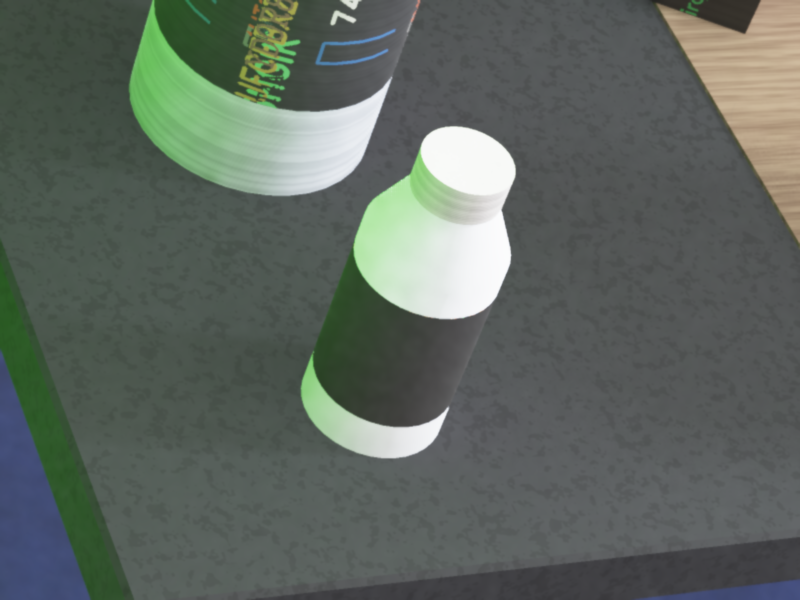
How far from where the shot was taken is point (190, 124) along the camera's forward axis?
106.0 centimetres

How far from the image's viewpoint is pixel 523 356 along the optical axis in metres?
1.05

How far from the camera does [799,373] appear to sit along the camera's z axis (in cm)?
108.5

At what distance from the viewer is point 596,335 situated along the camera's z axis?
106.9 centimetres

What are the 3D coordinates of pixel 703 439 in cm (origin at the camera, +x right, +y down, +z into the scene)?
(10.3, 4.8, 104.7)

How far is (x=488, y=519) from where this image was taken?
3.257 feet

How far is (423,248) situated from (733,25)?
1.026 feet

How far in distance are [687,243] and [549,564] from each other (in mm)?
177

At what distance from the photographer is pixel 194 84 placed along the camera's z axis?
41.31 inches

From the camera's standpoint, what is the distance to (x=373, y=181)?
1094 mm

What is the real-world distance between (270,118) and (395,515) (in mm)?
152

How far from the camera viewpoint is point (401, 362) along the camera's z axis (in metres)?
0.97

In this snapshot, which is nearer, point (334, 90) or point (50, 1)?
point (334, 90)

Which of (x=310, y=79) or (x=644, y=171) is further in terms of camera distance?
(x=644, y=171)

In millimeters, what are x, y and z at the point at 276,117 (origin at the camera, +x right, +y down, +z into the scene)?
(-42, -62, 1048)

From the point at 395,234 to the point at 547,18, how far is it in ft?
0.87
